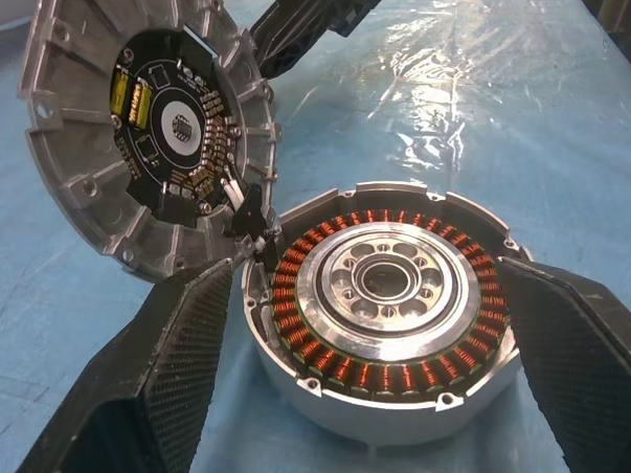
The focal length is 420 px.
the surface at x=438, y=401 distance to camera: 10.1 cm
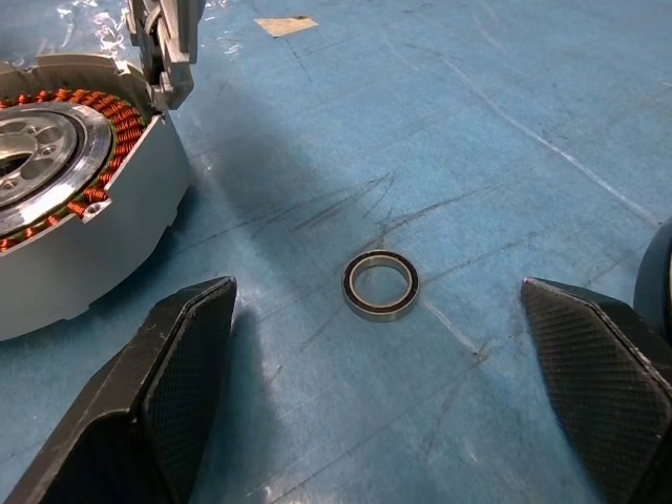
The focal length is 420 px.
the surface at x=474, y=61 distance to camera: 18.2 cm
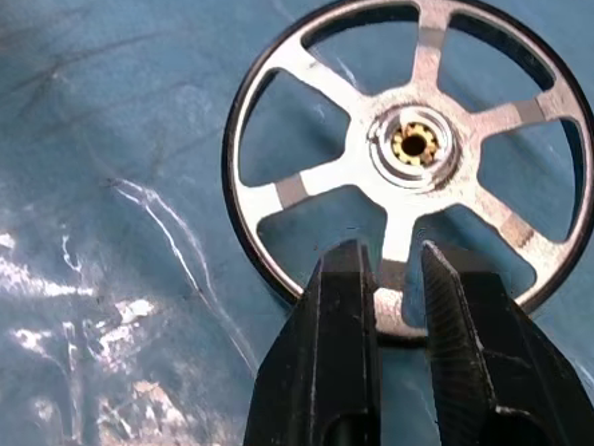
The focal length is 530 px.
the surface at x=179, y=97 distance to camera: 15.4 cm
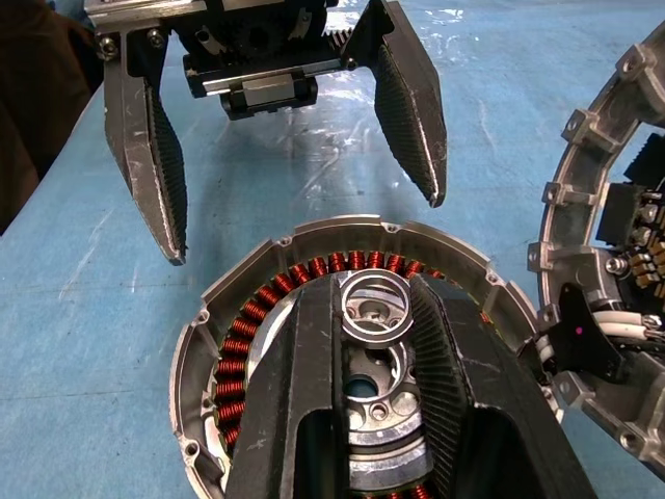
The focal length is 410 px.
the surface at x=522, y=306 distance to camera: 10.8 cm
